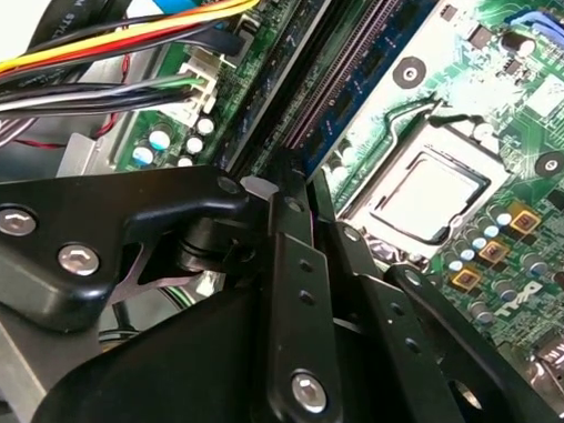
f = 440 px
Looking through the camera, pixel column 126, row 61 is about 15.0 centimeters away.
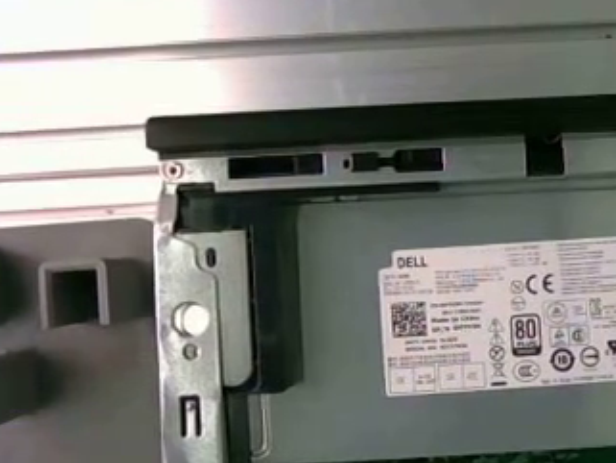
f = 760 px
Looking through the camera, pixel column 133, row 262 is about 38.3 centimeters away.
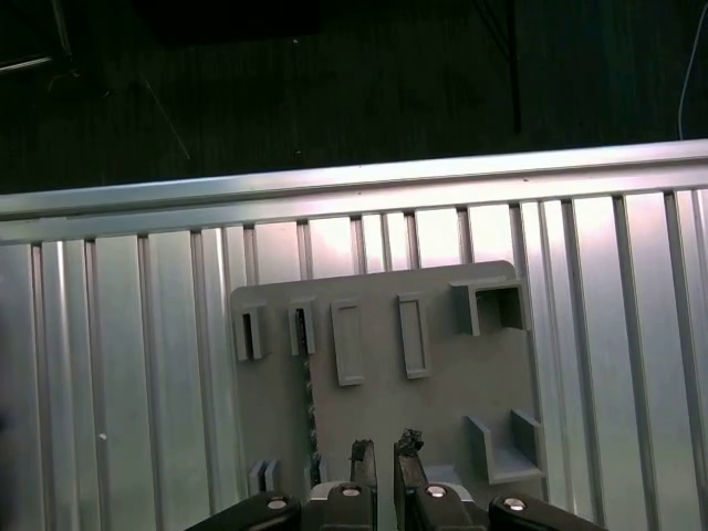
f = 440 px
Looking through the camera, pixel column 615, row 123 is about 114.6 centimeters away.
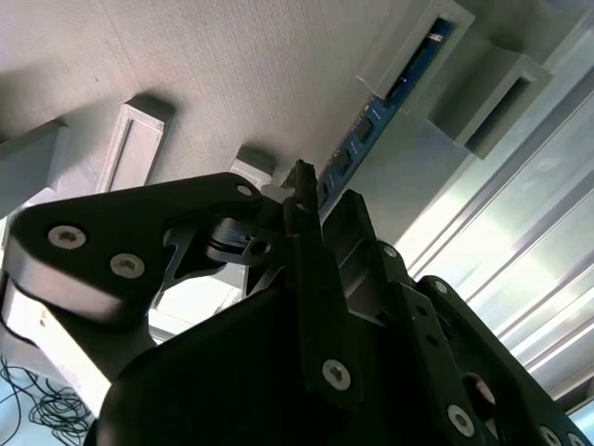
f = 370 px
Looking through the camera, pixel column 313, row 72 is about 14.4 centimeters away.
